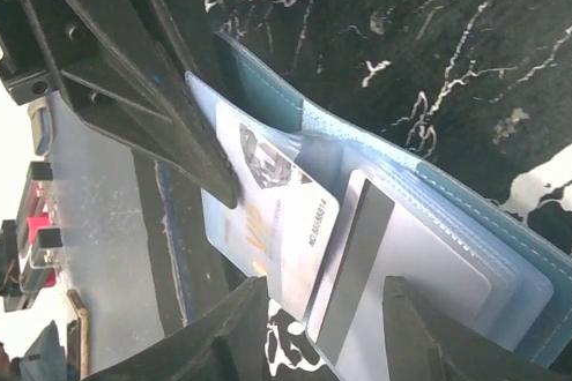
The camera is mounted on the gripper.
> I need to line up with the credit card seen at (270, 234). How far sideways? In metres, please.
0.02 metres left
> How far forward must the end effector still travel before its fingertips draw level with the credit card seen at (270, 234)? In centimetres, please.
3 centimetres
